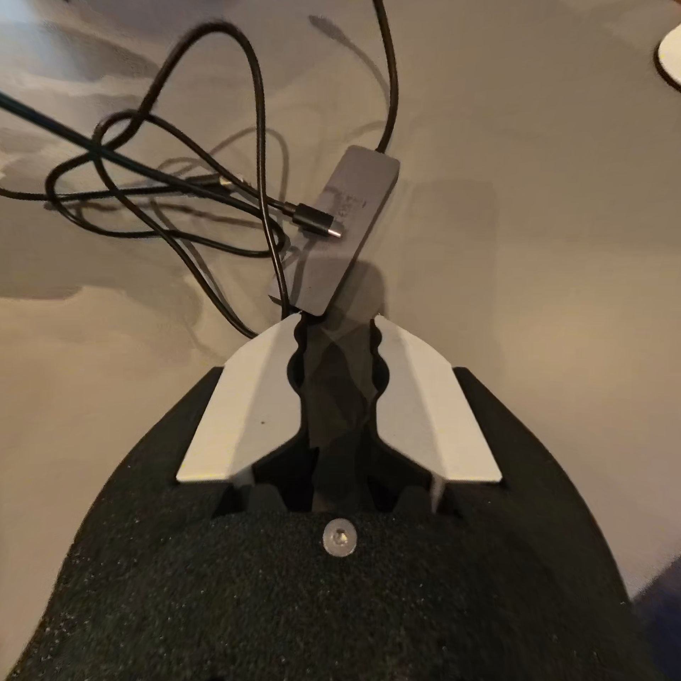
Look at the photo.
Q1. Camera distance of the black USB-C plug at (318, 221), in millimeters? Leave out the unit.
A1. 147

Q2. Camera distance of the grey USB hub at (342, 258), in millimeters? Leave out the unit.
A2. 150

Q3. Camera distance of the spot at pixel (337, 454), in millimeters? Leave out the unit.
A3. 133

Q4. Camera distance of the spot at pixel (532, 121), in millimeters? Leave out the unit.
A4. 177

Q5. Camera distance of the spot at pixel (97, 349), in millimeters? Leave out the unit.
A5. 146

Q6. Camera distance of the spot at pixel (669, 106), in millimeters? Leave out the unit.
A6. 178

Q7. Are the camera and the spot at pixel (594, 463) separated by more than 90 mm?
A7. yes

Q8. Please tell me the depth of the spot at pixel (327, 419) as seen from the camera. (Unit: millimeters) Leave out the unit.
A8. 137

